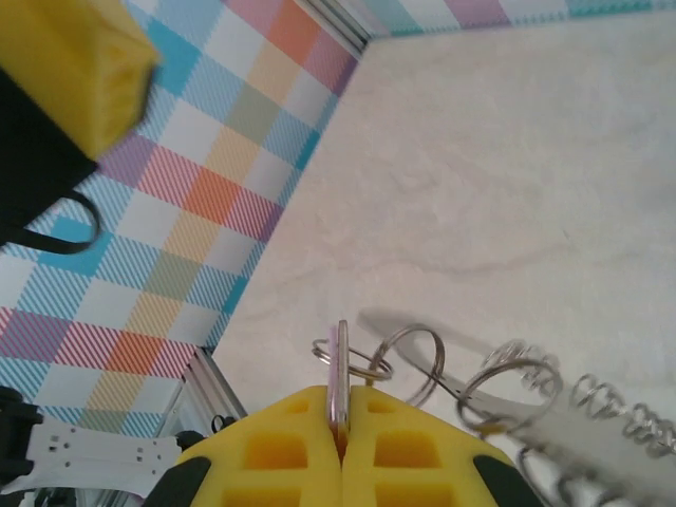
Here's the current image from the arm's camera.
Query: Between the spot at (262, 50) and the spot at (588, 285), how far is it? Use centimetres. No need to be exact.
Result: Approximately 66 centimetres
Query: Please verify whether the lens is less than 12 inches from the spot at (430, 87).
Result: No
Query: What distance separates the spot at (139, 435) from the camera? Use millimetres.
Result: Approximately 883 millimetres
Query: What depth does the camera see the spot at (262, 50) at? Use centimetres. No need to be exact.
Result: Approximately 76 centimetres
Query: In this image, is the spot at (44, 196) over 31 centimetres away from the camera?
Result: No
